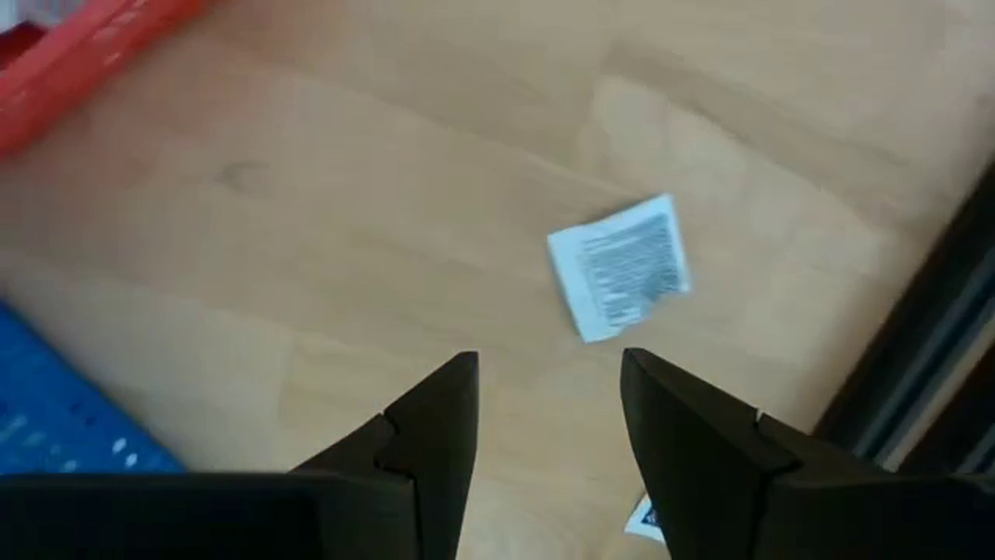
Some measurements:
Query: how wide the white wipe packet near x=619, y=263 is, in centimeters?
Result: 5.0 centimeters
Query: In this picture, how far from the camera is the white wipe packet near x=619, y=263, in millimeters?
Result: 199 millimeters
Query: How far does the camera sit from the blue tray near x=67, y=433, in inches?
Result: 6.9 inches
